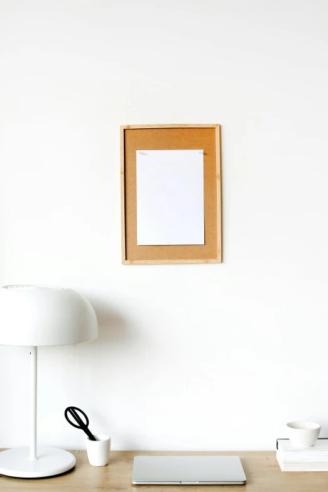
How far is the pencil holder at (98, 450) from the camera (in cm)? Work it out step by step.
Opposite edges: (98, 434), (98, 466)
Physical span across the view ≈ 9.6 cm
Span in the image = 466 - 434 = 32 px
Focal length ≈ 480 px
Depth = focal length * physical span / span in the image = 480 * 9.6 / 32 = 144.0 cm
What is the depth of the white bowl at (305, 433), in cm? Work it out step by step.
Opposite edges: (285, 428), (320, 428)
Physical span across the view ≈ 10.5 cm
Span in the image = 320 - 285 = 35 px
Depth = focal length * physical span / span in the image = 480 * 10.5 / 35 = 144.0 cm
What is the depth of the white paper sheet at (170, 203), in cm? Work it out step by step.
Opposite edges: (170, 150), (170, 245)
Physical span across the view ≈ 32.3 cm
Span in the image = 245 - 150 = 95 px
Depth = focal length * physical span / span in the image = 480 * 32.3 / 95 = 163.2 cm
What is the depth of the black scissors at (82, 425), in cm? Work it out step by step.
Opposite edges: (64, 414), (96, 438)
Physical span across the view ≈ 12.6 cm
Span in the image = sqrt((96 - 64)^2 + (438 - 414)^2) = 40 px
Depth = focal length * physical span / span in the image = 480 * 12.6 / 40 = 151.2 cm
